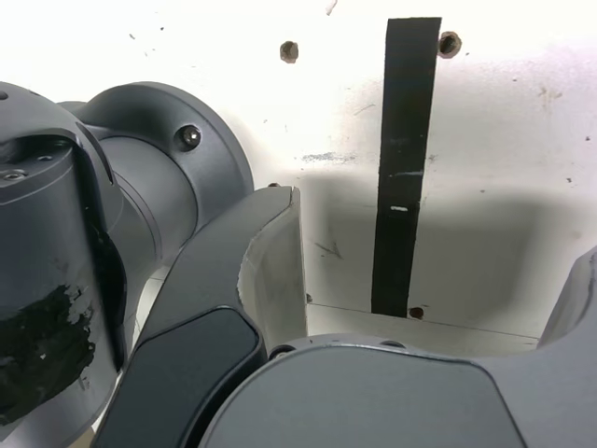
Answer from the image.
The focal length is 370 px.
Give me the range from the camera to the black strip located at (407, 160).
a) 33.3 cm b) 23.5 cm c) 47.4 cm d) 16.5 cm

d) 16.5 cm

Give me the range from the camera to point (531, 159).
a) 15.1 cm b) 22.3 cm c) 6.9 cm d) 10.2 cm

a) 15.1 cm

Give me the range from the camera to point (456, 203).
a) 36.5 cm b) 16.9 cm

b) 16.9 cm

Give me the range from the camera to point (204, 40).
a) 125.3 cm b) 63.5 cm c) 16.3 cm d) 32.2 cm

c) 16.3 cm

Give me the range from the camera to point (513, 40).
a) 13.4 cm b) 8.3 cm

a) 13.4 cm

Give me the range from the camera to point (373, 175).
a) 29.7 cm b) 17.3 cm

b) 17.3 cm

